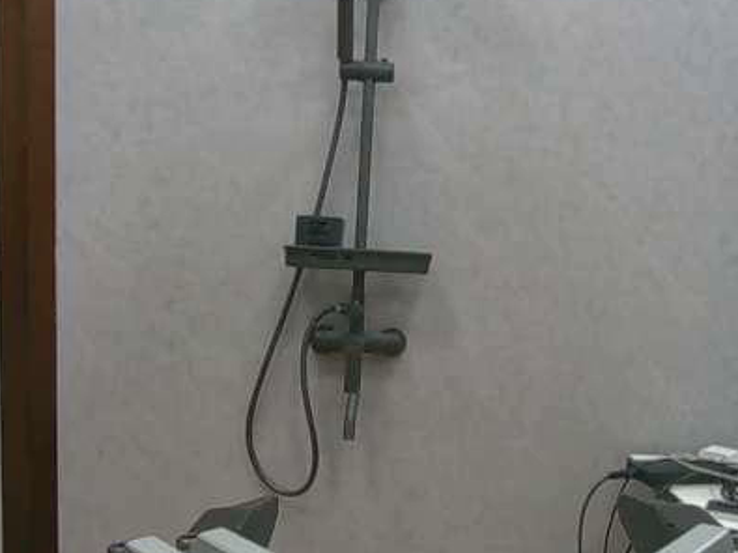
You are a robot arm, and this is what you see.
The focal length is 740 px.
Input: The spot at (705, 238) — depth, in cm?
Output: 148 centimeters, roughly.
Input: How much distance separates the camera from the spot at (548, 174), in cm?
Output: The depth is 150 centimeters.
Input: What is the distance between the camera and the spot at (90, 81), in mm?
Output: The depth is 1553 millimeters.
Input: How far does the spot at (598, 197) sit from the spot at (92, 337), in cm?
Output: That's roughly 108 centimeters.
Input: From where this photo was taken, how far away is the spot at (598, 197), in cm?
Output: I'd say 150 centimeters.
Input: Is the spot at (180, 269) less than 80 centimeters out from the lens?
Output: No
